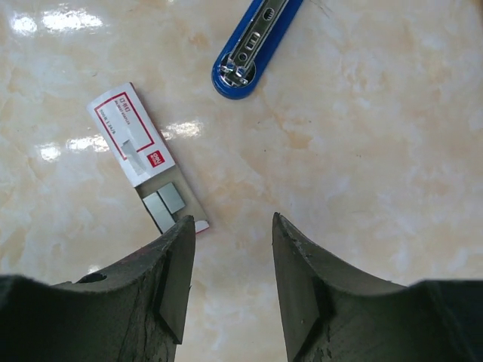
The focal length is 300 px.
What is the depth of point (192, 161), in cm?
23.8
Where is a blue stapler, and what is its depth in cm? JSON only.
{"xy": [240, 64], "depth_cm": 20.9}
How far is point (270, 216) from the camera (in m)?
0.25
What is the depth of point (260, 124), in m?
0.24
